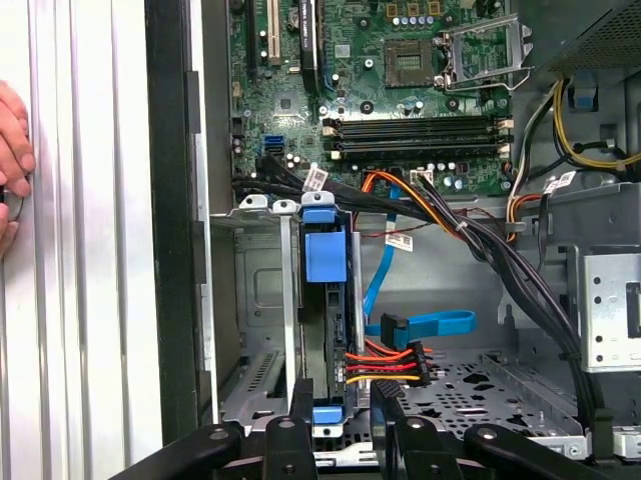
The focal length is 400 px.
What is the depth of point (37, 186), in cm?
37.7
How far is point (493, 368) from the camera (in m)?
0.33
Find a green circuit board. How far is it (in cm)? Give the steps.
Position in the image: (272, 102)
Edge pixels: (232, 98), (509, 98)
Size in pixels = 509 - 232 = 277 px
Real size ≈ 24.4 cm
Distance from the camera = focal length * real size / size in pixels = 400 * 24.4 / 277 = 35.2 cm
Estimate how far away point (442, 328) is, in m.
0.19
